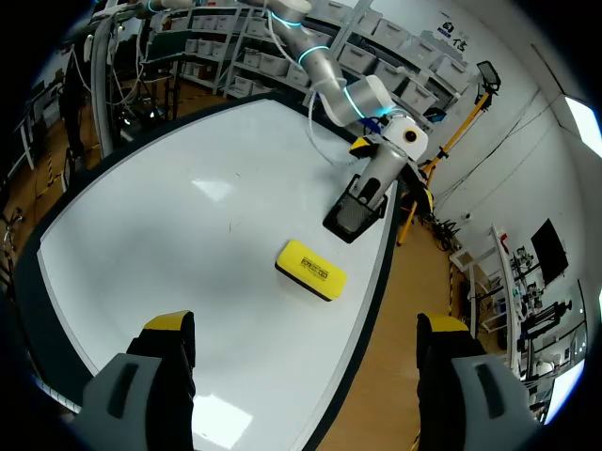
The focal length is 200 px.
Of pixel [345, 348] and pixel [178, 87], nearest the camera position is pixel [345, 348].
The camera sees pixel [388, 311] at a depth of 1277 mm.
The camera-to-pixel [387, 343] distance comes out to 1127 mm.
